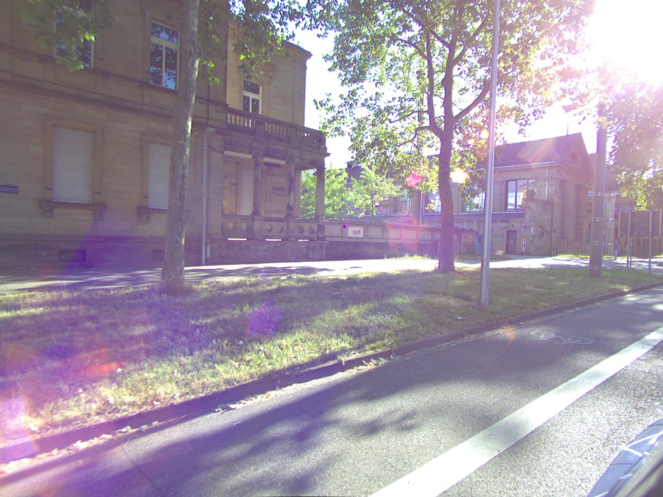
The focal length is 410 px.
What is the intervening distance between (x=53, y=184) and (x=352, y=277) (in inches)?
347

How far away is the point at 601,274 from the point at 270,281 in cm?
1377

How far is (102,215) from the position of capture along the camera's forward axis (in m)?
11.8

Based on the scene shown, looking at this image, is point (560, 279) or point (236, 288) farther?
point (560, 279)

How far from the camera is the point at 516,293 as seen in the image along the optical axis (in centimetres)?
1037

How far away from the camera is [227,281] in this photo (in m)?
9.33

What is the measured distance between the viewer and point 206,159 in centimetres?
1407

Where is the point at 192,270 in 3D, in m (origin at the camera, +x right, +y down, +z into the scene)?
(-4.01, 0.62, 11.60)

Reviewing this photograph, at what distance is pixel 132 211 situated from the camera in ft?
40.8

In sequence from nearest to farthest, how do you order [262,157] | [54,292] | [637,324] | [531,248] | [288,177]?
1. [54,292]
2. [637,324]
3. [288,177]
4. [262,157]
5. [531,248]

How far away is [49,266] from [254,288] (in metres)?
6.45

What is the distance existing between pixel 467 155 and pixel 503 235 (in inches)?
797

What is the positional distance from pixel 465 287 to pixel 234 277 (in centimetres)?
584

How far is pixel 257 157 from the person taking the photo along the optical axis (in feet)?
51.7

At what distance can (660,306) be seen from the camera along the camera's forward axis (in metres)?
10.5

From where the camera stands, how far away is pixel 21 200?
412 inches

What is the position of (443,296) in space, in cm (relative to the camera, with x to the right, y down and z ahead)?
(247, 103, 932)

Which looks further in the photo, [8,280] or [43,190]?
[43,190]

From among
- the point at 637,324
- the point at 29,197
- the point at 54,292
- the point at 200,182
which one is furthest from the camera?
the point at 200,182

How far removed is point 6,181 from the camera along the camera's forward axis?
10.2 meters

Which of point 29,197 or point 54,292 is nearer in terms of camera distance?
point 54,292

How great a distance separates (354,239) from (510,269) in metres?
6.82

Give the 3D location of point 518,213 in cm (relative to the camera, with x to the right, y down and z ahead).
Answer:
(1567, -281, 3563)
